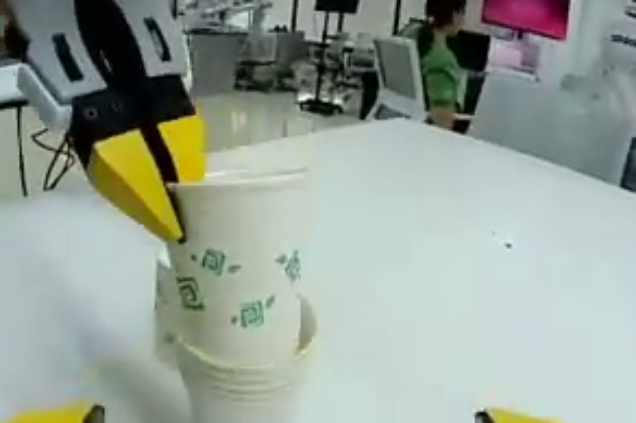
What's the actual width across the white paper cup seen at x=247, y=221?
approximately 5.7 centimetres
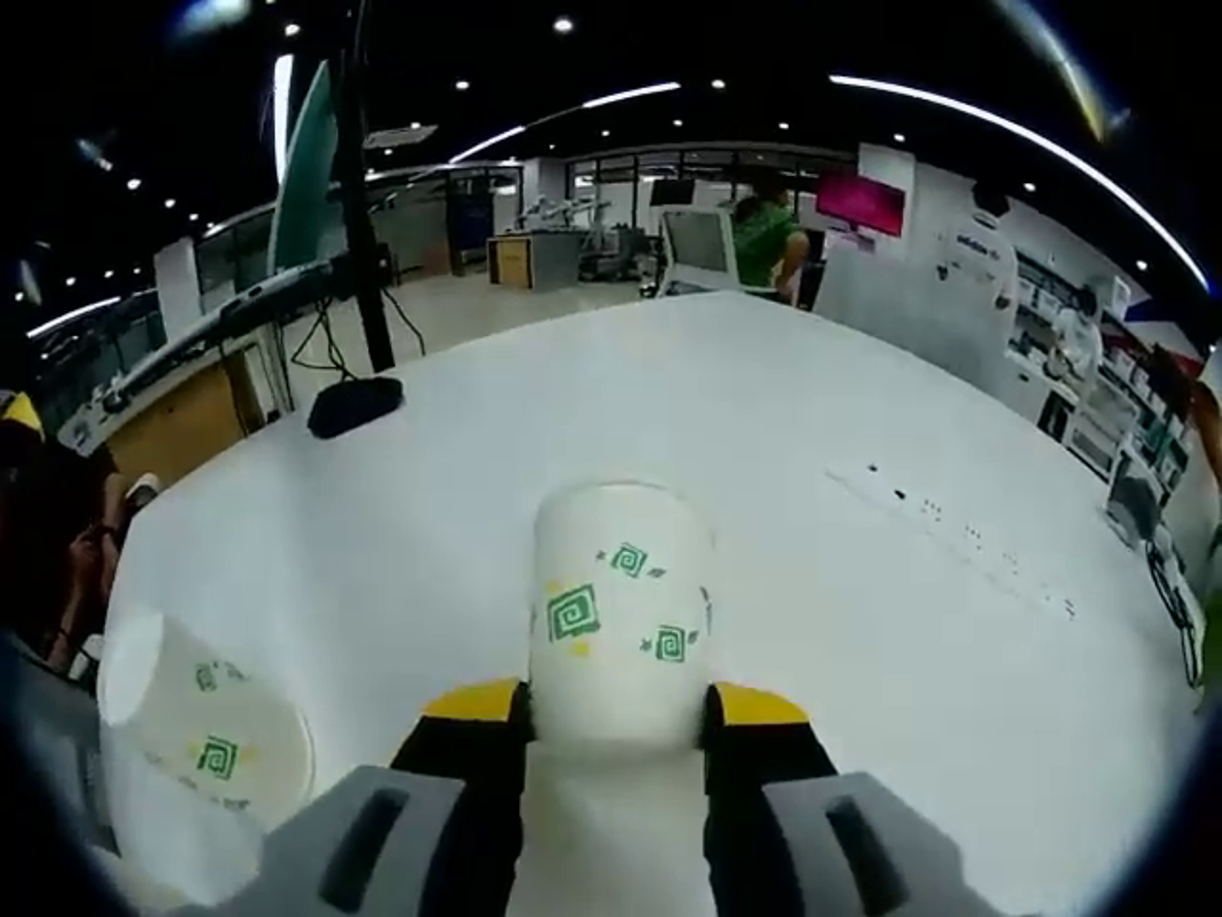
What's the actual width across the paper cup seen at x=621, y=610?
approximately 5.1 centimetres
